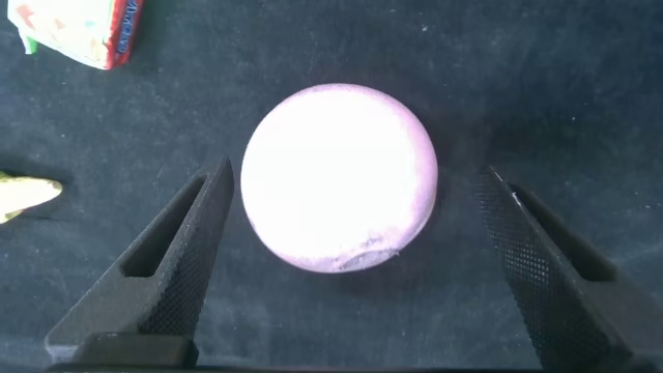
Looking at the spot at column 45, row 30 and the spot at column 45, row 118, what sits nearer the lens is the spot at column 45, row 30.
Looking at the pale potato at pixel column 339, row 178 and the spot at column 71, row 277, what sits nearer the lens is the pale potato at pixel column 339, row 178.
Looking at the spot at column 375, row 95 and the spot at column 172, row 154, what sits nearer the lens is the spot at column 375, row 95.
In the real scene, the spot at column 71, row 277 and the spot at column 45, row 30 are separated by 13 cm, point to point.
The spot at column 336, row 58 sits 12 cm from the camera.
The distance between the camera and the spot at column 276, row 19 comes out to 11 cm.
